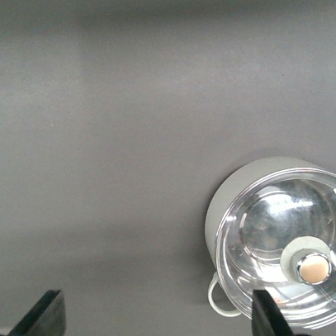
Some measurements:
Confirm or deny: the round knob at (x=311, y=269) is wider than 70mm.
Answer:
no
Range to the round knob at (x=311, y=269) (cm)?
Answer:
40.2cm or so.
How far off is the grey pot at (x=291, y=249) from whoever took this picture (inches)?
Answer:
It's 16.8in away.
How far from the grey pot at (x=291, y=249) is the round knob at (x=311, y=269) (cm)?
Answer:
Estimated: 3.6cm.
